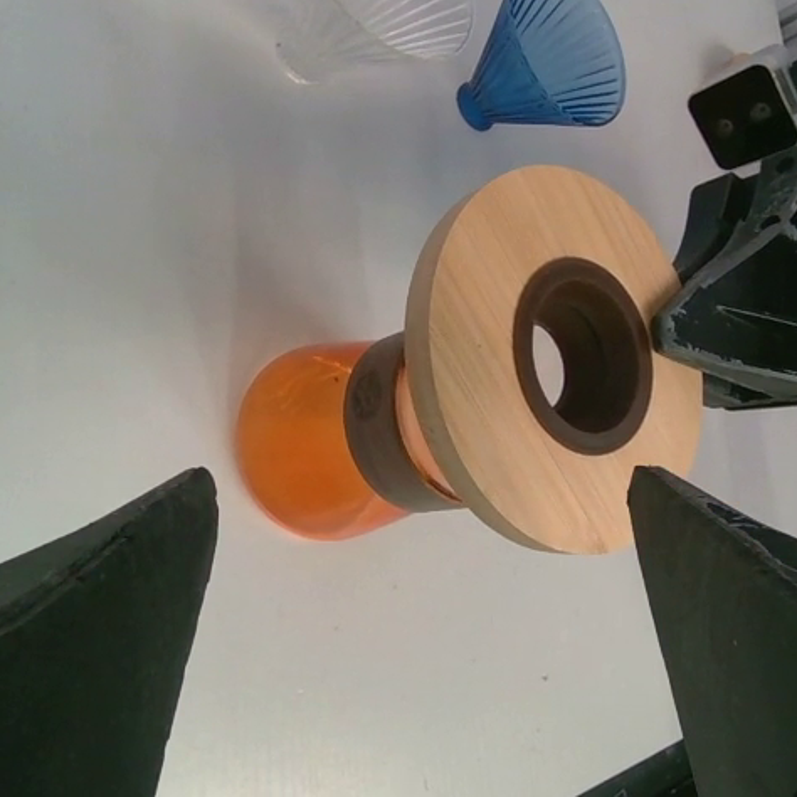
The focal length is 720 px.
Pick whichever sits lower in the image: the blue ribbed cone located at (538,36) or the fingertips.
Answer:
The fingertips.
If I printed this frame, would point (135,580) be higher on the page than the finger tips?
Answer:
No.
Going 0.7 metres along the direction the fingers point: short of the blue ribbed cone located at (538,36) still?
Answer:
No.
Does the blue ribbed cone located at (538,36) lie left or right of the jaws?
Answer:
right
